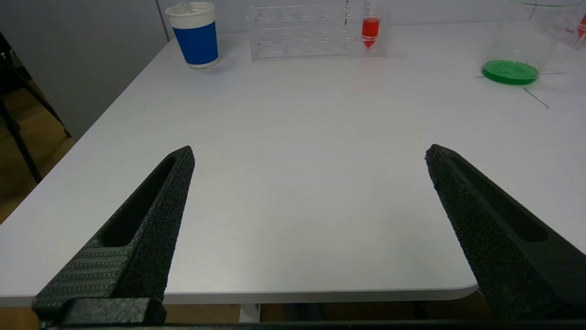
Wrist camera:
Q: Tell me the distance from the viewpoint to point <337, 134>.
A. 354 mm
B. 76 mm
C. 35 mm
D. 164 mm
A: A.
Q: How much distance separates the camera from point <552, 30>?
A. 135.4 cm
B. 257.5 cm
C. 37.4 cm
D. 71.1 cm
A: C.
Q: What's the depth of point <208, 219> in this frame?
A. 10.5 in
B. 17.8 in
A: A.
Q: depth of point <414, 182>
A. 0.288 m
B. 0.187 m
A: A.
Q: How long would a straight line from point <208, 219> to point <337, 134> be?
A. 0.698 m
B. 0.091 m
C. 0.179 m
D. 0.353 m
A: C.
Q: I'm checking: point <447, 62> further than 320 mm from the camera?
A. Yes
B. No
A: A.
